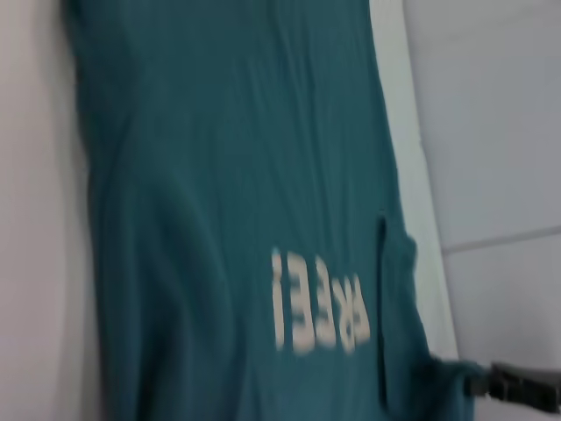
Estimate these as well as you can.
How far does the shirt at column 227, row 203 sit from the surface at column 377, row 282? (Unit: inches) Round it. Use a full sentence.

In the real scene, the surface at column 377, row 282 and the shirt at column 227, row 203 are separated by 11 in, point to point.

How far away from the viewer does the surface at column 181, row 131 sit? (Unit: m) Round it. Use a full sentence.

The distance between the lens and the surface at column 181, row 131 is 0.24 m.

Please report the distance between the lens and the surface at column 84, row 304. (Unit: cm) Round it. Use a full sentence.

Looking through the camera, the surface at column 84, row 304 is about 19 cm away.

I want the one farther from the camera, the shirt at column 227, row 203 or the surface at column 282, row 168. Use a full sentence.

Given the shirt at column 227, row 203 and the surface at column 282, row 168, the farther one from the lens is the surface at column 282, row 168.

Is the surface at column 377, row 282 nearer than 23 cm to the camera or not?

no

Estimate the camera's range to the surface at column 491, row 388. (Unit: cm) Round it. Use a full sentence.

Along the camera's viewing axis, the surface at column 491, row 388 is 53 cm out.

